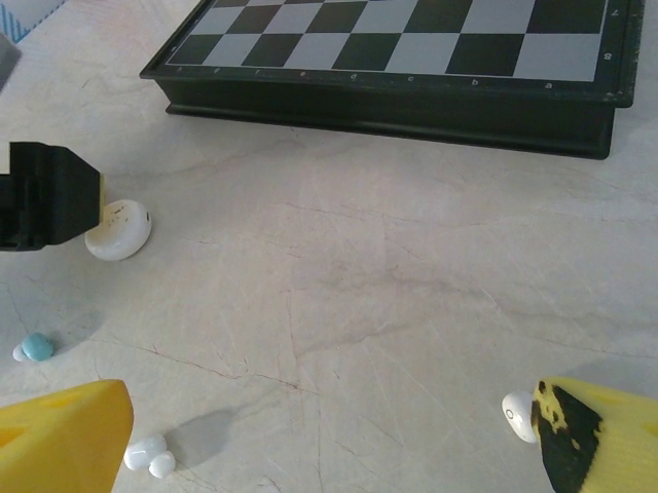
(1) To keep a tool well away from the light blue earbud at [36, 348], on which side of the wireless bluetooth earbuds at [149, 454] should it wait, right or left in the image?
A: left B: right
Solution: B
(2) Seen from the camera, in which direction would pushing the light blue earbud at [36, 348] sideways never bring it nearer to the wireless bluetooth earbuds at [149, 454]: left or right?
A: right B: left
Solution: B
(3) If the items were listed from top to bottom as they appear in the image, would the light blue earbud at [36, 348] come after the wireless bluetooth earbuds at [149, 454]?
A: no B: yes
Solution: A
